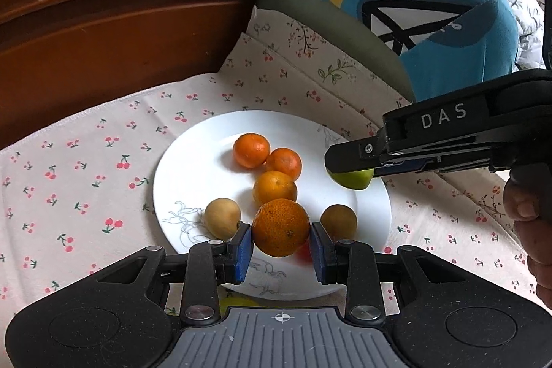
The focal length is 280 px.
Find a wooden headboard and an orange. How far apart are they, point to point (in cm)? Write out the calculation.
Wooden headboard: pixel (72, 40), depth ≈ 21.7 cm
Orange: pixel (281, 224), depth ≈ 14.4 cm
Gap in the image plane ≈ 27.3 cm
Depth gap = 21.7 - 14.4 = 7.3 cm
Straight-line distance = √(gap in the image plane² + depth gap²) = √(27.3² + 7.3²) = 28.3 cm
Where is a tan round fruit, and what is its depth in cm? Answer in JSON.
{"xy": [222, 213], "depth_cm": 19.1}
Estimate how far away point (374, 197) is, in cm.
25.1
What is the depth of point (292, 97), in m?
0.34
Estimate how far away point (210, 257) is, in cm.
9.3
